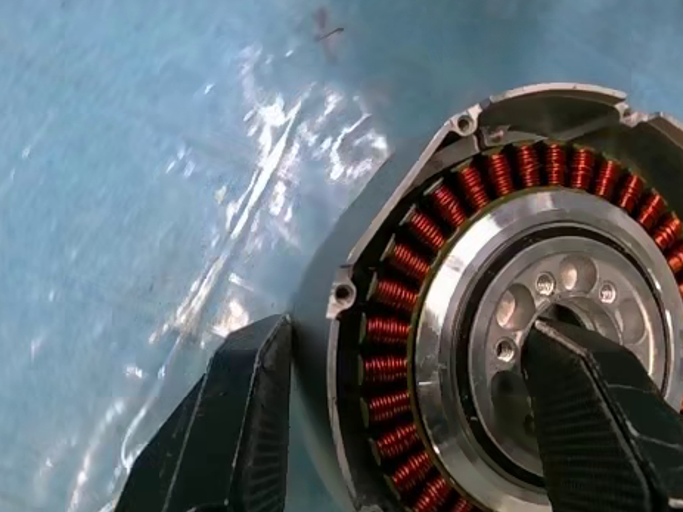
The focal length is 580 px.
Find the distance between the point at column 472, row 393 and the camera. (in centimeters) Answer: 10
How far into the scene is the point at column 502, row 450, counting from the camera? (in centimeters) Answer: 10
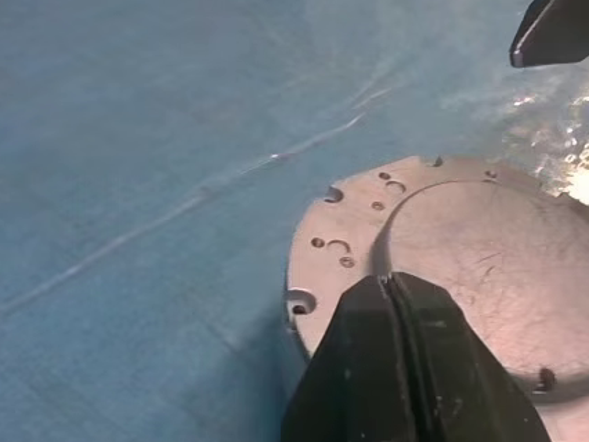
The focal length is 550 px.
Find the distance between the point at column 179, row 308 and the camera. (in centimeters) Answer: 15
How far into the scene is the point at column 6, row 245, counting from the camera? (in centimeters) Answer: 17
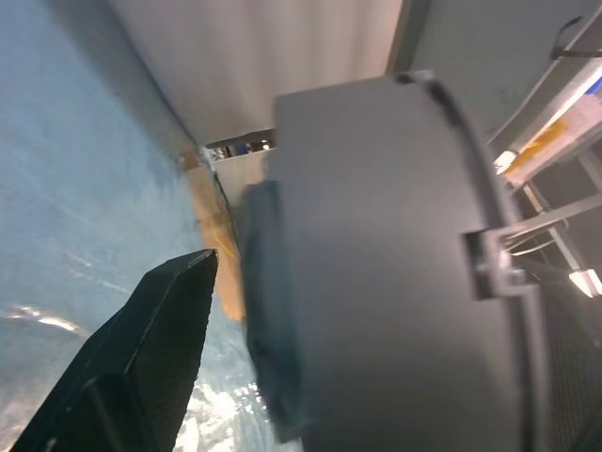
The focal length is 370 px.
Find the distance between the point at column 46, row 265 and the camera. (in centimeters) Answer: 18
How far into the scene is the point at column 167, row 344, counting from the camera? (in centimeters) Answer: 7
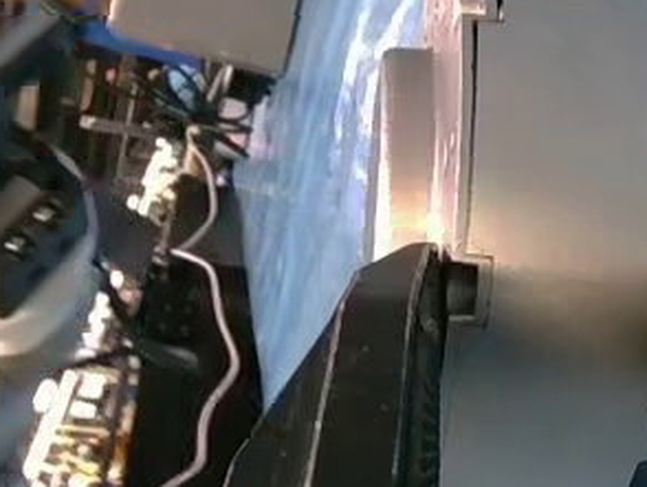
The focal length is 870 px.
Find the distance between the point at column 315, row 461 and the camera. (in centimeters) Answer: 7
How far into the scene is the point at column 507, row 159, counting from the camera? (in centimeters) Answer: 9
